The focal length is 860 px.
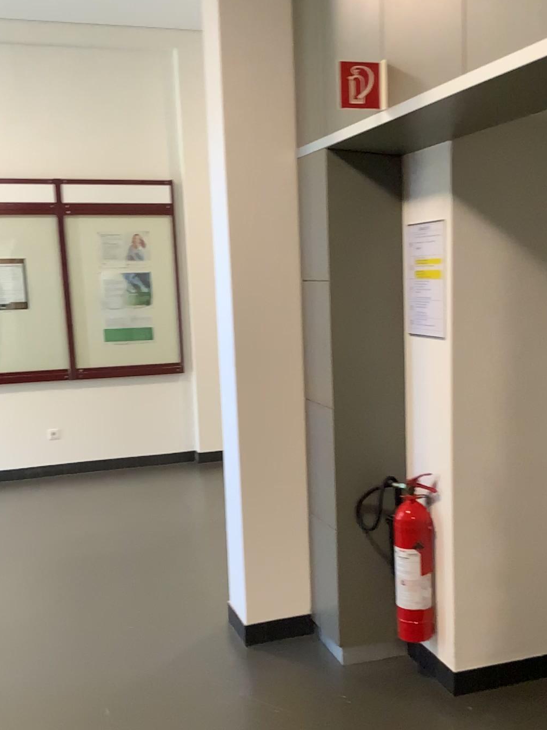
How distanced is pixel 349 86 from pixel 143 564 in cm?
301

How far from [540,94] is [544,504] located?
1611 millimetres

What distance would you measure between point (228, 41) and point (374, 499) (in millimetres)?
1942

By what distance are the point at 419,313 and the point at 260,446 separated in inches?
36.4

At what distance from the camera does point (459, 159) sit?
3.00 metres

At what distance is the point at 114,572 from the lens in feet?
15.4

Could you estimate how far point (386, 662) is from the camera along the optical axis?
3.50 m

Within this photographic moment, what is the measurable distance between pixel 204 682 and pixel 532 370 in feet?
5.82

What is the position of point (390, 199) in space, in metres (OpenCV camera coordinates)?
(0.45, -0.64, 3.35)

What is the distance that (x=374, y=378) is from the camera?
11.2 feet

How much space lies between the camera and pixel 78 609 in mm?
4197

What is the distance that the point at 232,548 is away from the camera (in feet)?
12.6

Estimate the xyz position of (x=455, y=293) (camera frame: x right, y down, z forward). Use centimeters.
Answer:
(64, -25, 304)

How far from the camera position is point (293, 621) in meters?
3.77

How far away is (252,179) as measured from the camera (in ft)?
11.9

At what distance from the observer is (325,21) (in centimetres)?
326

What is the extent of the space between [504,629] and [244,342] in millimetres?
1595

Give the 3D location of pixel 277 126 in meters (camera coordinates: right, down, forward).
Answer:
(0.02, -0.97, 3.58)
